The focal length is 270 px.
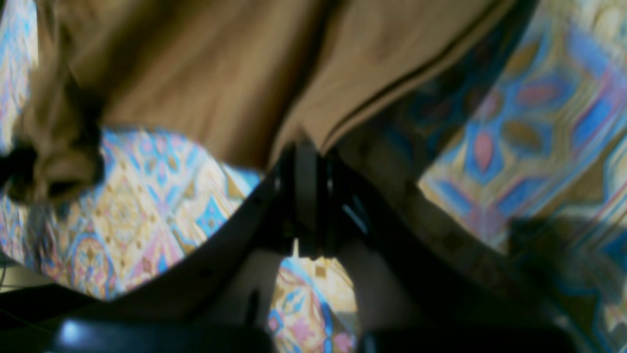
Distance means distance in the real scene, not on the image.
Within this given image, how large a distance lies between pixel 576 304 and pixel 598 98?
0.086m

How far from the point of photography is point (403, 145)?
0.135 m

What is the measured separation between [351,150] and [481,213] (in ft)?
0.224

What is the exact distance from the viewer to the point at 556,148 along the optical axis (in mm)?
113

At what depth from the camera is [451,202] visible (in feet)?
0.431

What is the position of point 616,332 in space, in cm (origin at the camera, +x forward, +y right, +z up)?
(10.6, 12.3, -6.3)

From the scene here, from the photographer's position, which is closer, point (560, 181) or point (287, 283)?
point (560, 181)

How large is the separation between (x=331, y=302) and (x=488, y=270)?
0.290 ft

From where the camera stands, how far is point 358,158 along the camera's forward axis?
0.141m

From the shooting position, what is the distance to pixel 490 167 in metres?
0.124

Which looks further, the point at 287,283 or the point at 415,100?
the point at 287,283

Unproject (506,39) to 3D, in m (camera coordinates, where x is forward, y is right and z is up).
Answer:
(0.120, 0.087, 0.062)

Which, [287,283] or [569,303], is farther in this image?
[287,283]

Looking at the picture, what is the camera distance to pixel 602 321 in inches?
4.24

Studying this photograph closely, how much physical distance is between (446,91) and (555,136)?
4.8 cm

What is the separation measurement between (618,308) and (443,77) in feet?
0.391

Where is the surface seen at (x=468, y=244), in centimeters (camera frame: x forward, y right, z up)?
(12.8, 7.4, -3.2)

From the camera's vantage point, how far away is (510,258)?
0.121 meters

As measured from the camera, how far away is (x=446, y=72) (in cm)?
12.2

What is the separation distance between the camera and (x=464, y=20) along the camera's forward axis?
0.115m

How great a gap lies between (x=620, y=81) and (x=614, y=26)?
2.2 centimetres
